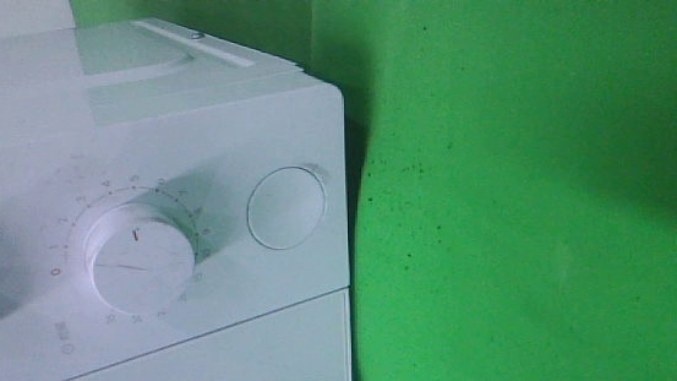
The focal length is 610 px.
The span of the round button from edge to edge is 1.4 in.
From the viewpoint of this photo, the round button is 9.6 in away.
